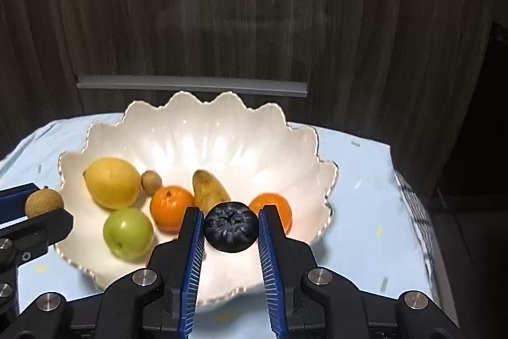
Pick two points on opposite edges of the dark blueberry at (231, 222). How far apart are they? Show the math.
Physical size ≈ 1.9 cm
Edges: (231, 202), (231, 252)
Size in the image = 252 − 202 = 50 px
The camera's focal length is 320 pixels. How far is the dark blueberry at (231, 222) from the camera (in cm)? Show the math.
Distance = focal length × physical size ÷ size in the image = 320 × 1.9 ÷ 50 = 12.2 cm
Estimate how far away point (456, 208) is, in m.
0.622
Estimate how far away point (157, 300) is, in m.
0.074
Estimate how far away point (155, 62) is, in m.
0.708
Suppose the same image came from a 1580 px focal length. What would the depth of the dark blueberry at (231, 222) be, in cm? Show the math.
Distance = focal length × physical size ÷ size in the image = 1580 × 1.9 ÷ 50 = 60.0 cm
